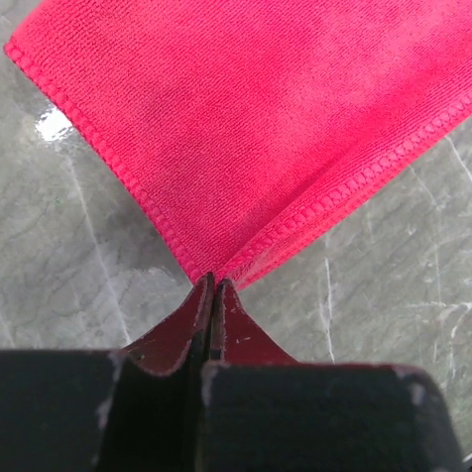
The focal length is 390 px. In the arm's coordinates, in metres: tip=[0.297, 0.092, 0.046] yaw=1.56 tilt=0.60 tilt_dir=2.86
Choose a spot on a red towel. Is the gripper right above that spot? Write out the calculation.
Red towel: pixel (251, 119)
Where the gripper would land: (212, 268)
Gap right in the image ≈ 0.017 m
Gap up in the image ≈ 0.062 m
Image right, in the arm's axes = (cos(yaw), sin(yaw)) = (cos(1.56), sin(1.56)) = (0.011, 1.000)
Image up, in the arm's axes = (-sin(yaw), cos(yaw)) = (-1.000, 0.011)
Move = gap right · image right + gap up · image up = 0.017 · (0.011, 1.000) + 0.062 · (-1.000, 0.011) = (-0.062, 0.018) m
Target = tip + move = (0.297, 0.092) + (-0.062, 0.018) = (0.235, 0.110) m
Distance to move = √((-0.062)² + 0.018²) = 0.065 m
Lined up (within 0.02 m)? 0.065 ≥ 0.02, so no
